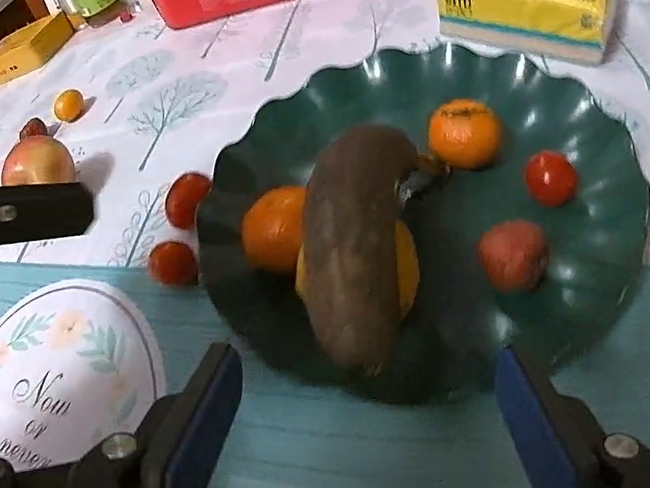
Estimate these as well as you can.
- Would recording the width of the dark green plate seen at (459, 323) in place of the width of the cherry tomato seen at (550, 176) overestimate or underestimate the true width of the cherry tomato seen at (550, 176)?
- overestimate
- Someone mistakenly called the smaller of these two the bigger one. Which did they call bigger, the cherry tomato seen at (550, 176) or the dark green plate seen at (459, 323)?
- the cherry tomato
